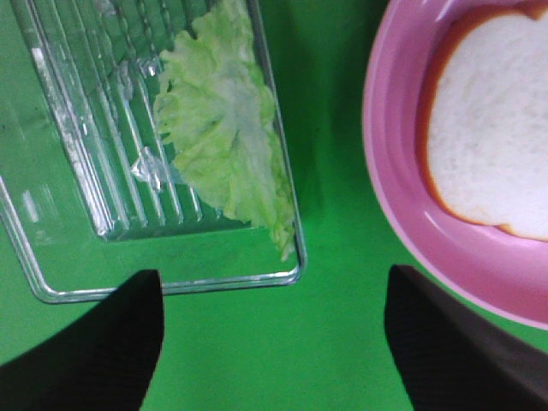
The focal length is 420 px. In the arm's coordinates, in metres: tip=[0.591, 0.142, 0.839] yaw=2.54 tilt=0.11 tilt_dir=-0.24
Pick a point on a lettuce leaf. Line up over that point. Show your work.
Lettuce leaf: at (214, 103)
Where the gripper would land: (284, 210)
Offset right in the image ≈ -0.037 m
Offset up in the image ≈ 0.034 m
Image right, in the arm's axes = (cos(yaw), sin(yaw)) = (cos(2.54), sin(2.54)) = (-0.824, 0.566)
Image up, in the arm's axes = (-sin(yaw), cos(yaw)) = (-0.566, -0.824)
Move = offset right × image right + offset up × image up = -0.037 × (-0.824, 0.566) + 0.034 × (-0.566, -0.824) = (0.011, -0.049) m
Target = tip + move = (0.591, 0.142) + (0.011, -0.049) = (0.602, 0.093) m
Length of the move = √(0.011² + (-0.049)²) = 0.050 m
Already lined up (within 0.02 m)? 0.050 ≥ 0.02, so no
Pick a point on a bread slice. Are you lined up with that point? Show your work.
Bread slice: at (482, 119)
Where the gripper would land: (284, 210)
Offset right in the image ≈ 0.080 m
Offset up in the image ≈ 0.034 m
Image right, in the arm's axes = (cos(yaw), sin(yaw)) = (cos(2.54), sin(2.54)) = (-0.824, 0.566)
Image up, in the arm's axes = (-sin(yaw), cos(yaw)) = (-0.566, -0.824)
Move = offset right × image right + offset up × image up = 0.080 × (-0.824, 0.566) + 0.034 × (-0.566, -0.824) = (-0.085, 0.017) m
Target = tip + move = (0.591, 0.142) + (-0.085, 0.017) = (0.506, 0.159) m
Length of the move = √((-0.085)² + 0.017²) = 0.087 m
Lined up (within 0.02 m)? 0.087 ≥ 0.02, so no
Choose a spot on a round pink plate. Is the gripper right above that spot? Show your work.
Round pink plate: at (495, 269)
Where the gripper would land: (284, 210)
Offset right in the image ≈ 0.102 m
Offset up in the image ≈ -0.039 m
Image right, in the arm's axes = (cos(yaw), sin(yaw)) = (cos(2.54), sin(2.54)) = (-0.824, 0.566)
Image up, in the arm's axes = (-sin(yaw), cos(yaw)) = (-0.566, -0.824)
Move = offset right × image right + offset up × image up = 0.102 × (-0.824, 0.566) + (-0.039) × (-0.566, -0.824) = (-0.062, 0.090) m
Target = tip + move = (0.591, 0.142) + (-0.062, 0.090) = (0.529, 0.232) m
Length of the move = √((-0.062)² + 0.090²) = 0.109 m
Lined up (within 0.02 m)? 0.109 ≥ 0.02, so no
